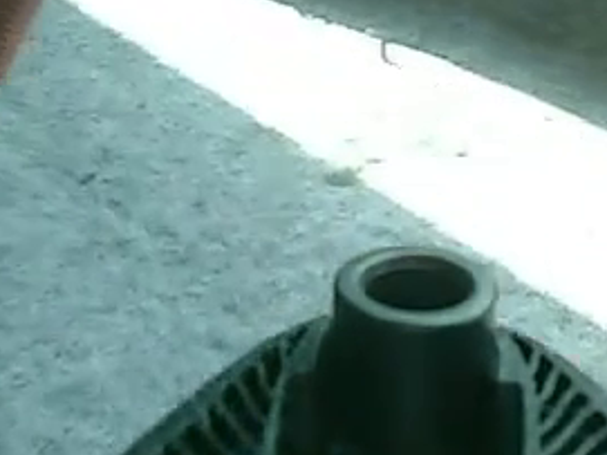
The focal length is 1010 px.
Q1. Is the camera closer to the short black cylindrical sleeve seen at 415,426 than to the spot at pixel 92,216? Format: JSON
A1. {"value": true}

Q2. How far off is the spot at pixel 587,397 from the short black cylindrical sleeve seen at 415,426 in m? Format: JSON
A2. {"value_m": 0.020}

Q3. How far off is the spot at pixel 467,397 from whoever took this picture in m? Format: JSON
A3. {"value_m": 0.115}

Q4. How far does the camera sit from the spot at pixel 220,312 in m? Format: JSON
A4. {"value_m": 0.334}

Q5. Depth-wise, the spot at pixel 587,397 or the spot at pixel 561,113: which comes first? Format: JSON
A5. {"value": "spot at pixel 587,397"}

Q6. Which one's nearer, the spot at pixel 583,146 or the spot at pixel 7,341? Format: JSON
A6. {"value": "spot at pixel 7,341"}

